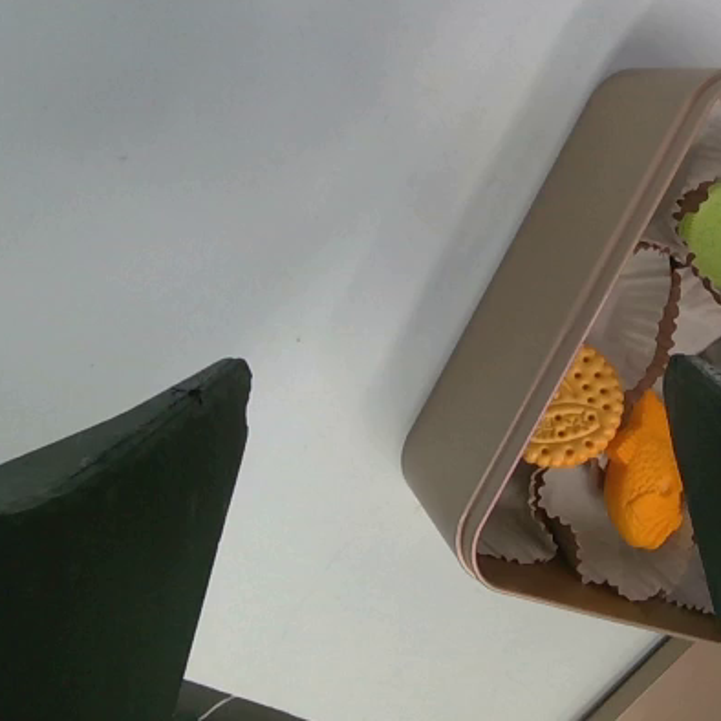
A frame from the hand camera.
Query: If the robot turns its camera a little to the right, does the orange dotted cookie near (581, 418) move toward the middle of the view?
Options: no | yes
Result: yes
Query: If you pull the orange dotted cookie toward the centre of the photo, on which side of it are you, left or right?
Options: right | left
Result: left
